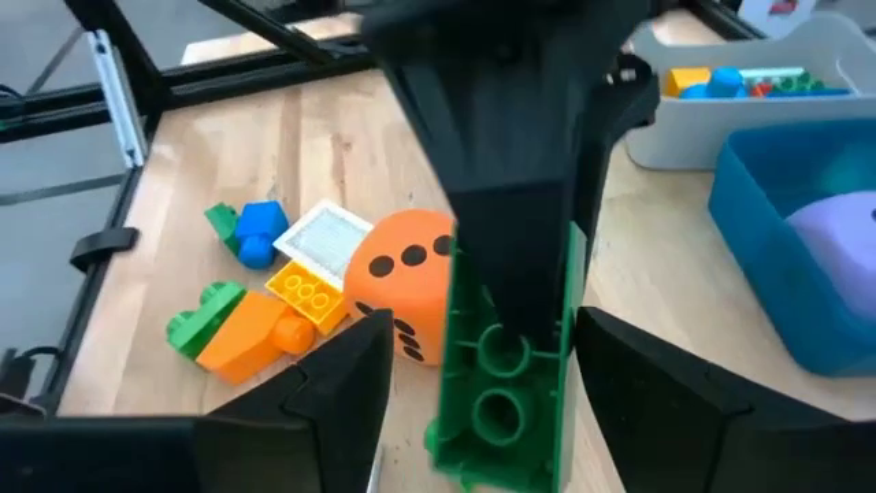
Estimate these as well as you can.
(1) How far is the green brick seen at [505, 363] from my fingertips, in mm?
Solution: 11 mm, roughly.
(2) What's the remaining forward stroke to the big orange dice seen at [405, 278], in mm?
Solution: The big orange dice seen at [405, 278] is 153 mm ahead.
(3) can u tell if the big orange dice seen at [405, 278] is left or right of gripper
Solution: Looks like left.
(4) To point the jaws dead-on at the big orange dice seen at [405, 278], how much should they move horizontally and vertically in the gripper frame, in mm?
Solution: To center the big orange dice seen at [405, 278] on the tool axis, the gripper moves 32 mm left and 57 mm down.
